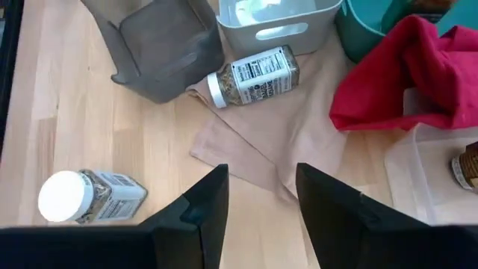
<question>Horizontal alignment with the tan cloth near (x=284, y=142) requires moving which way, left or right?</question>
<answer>right</answer>
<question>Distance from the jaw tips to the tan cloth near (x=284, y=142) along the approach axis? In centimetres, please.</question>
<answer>17.6cm</answer>
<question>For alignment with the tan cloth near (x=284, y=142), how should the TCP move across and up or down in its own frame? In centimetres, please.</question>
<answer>4.5cm to the right; 5.6cm down</answer>
